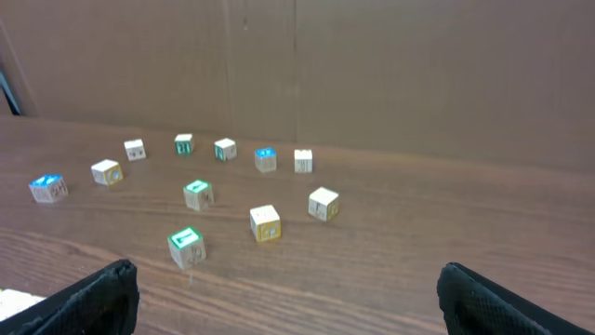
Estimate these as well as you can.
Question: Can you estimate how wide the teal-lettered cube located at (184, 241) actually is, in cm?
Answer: 3.7 centimetres

